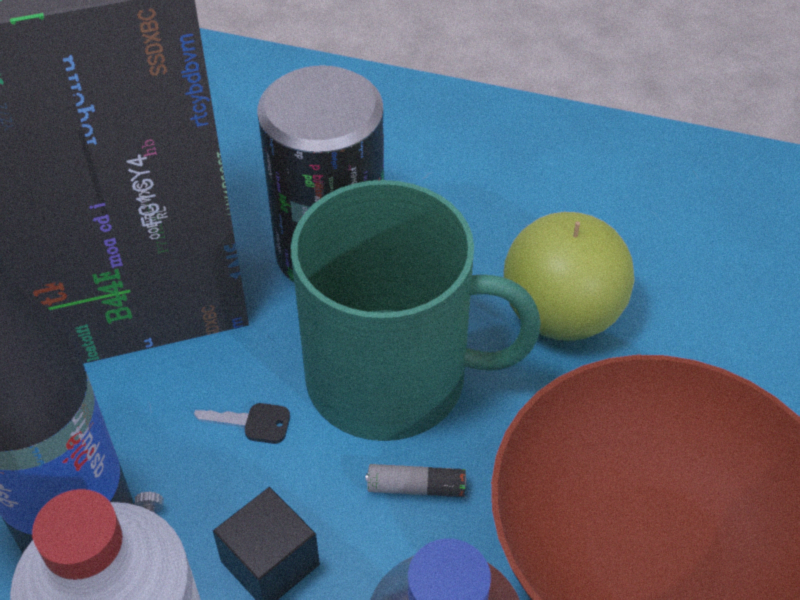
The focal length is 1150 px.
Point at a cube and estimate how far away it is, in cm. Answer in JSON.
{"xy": [267, 546], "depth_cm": 53.7}
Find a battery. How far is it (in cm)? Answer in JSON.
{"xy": [416, 480], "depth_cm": 58.3}
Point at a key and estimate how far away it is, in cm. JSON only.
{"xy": [254, 421], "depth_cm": 61.7}
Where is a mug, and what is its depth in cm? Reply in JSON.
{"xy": [384, 272], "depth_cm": 63.8}
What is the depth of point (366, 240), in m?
0.615
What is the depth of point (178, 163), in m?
0.551
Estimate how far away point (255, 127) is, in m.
0.766
